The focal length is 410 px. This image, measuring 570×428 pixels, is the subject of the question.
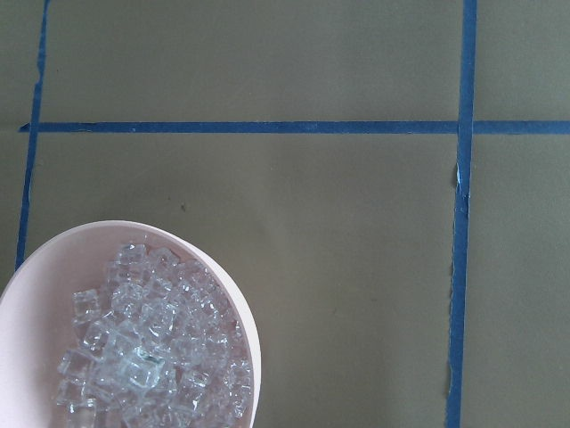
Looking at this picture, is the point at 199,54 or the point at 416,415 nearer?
the point at 416,415

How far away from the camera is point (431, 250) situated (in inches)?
12.77

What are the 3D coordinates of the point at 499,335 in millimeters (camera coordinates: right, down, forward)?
(160, 93, 309)

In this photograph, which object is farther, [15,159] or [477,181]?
[15,159]

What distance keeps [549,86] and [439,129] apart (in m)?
0.09

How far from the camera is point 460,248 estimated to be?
1.048 ft

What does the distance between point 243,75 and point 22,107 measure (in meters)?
0.24

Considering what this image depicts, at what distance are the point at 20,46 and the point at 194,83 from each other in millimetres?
206

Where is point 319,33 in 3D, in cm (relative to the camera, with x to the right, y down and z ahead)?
(2.9, -15.5, 35.6)

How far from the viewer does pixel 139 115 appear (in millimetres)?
391

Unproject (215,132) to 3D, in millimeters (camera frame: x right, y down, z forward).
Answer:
(-63, -72, 372)

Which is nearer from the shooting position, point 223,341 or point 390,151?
point 223,341

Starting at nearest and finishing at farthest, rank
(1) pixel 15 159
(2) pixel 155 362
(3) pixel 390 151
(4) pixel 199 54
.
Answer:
(2) pixel 155 362 → (3) pixel 390 151 → (4) pixel 199 54 → (1) pixel 15 159

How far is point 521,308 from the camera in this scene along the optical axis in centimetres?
30.7

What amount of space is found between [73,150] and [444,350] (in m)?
0.38

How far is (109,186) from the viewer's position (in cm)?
39.3

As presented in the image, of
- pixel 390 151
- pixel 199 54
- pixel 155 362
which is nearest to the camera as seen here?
pixel 155 362

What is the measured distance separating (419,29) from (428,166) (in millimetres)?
113

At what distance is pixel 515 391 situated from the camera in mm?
305

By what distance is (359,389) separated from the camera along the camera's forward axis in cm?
32.9

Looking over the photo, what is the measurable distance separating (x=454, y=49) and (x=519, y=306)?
0.21 m

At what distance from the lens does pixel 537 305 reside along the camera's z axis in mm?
305

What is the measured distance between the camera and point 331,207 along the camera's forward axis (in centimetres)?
34.4
